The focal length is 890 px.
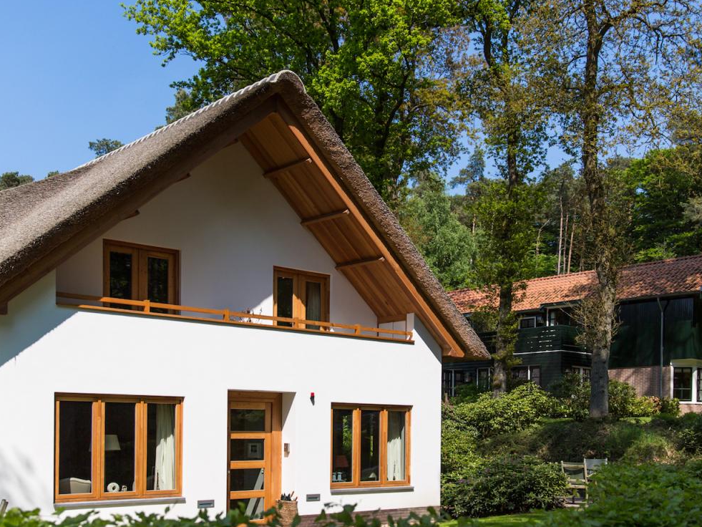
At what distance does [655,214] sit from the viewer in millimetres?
62533

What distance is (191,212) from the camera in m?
15.0

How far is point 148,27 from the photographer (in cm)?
2860

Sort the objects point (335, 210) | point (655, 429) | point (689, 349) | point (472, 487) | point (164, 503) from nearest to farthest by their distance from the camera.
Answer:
point (164, 503), point (335, 210), point (472, 487), point (655, 429), point (689, 349)

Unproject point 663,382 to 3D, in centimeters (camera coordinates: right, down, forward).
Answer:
(1276, 483, 3652)

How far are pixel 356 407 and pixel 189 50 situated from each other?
1633cm

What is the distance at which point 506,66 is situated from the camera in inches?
1098

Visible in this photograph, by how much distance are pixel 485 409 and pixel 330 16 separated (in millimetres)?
13264

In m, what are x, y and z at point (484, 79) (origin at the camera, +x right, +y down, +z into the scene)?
(4.28, -5.93, 28.43)

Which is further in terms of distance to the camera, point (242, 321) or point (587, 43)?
point (587, 43)

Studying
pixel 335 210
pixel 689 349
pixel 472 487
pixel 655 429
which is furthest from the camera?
pixel 689 349

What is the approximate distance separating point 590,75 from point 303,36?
29.8 ft

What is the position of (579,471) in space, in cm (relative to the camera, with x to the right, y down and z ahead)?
(552, 502, 2166)

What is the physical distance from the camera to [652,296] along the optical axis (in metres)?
36.8

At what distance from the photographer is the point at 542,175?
30873mm

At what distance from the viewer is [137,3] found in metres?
28.9

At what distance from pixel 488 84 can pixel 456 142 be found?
274 centimetres

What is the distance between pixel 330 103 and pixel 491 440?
10847 mm

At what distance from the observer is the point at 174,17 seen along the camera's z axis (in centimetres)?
2787

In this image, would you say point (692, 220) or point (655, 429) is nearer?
point (655, 429)

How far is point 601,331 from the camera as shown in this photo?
1076 inches

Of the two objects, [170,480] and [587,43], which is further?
[587,43]

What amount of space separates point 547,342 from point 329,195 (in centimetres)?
2449
